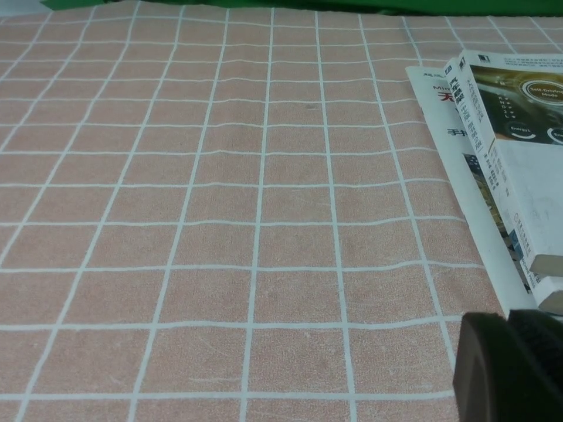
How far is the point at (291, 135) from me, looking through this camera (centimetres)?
About 45.0 centimetres
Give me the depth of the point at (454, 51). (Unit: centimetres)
About 58.0 centimetres
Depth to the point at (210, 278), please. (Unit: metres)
About 0.327 metres
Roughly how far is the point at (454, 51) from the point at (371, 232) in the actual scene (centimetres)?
About 32.2 centimetres
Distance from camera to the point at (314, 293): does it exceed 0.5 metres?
Nope
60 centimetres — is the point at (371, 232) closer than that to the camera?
Yep
